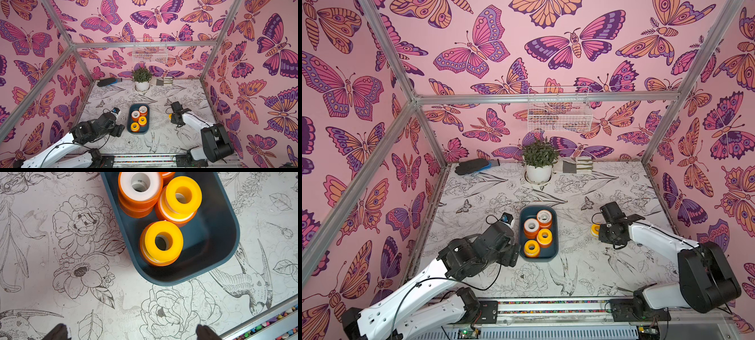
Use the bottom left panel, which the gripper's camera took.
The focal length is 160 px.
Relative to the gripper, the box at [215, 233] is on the right.
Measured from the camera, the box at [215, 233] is twenty-seven centimetres away.
